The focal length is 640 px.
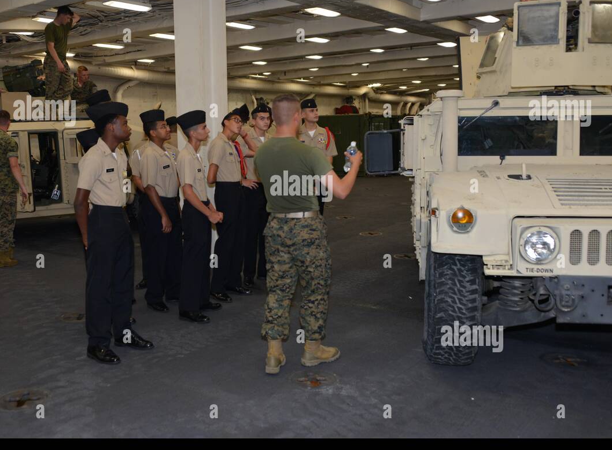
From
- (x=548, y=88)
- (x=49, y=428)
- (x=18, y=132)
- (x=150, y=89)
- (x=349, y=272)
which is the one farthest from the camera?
(x=150, y=89)

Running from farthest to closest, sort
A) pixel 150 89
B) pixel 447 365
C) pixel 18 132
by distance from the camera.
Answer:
pixel 150 89 > pixel 18 132 > pixel 447 365

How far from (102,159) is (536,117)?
125 inches

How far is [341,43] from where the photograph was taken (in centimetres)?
1581

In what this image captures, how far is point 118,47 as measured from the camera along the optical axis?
15578mm

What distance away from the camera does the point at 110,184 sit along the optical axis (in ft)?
14.6

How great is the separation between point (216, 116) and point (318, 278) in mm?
3745

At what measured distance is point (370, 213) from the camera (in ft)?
39.1

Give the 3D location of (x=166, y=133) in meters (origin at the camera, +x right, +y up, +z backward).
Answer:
(-1.24, 0.82, -5.68)

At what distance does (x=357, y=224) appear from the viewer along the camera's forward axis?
10.6 metres

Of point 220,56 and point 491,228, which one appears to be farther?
point 220,56

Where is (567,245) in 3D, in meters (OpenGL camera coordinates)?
(1.44, -0.11, -3.56)

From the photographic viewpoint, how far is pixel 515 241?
3.63 metres

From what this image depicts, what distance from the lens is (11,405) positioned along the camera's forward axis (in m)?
3.76

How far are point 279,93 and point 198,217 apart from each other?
65.8 feet

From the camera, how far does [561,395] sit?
3835 mm

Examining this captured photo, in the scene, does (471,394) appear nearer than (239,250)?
Yes

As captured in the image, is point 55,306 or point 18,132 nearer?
point 55,306

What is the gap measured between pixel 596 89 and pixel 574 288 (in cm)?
242

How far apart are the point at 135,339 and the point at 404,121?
10.9 ft

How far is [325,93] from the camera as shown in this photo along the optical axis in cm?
2602

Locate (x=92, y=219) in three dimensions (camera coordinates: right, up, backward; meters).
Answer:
(-1.47, 0.04, -4.42)

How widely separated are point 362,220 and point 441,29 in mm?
4563
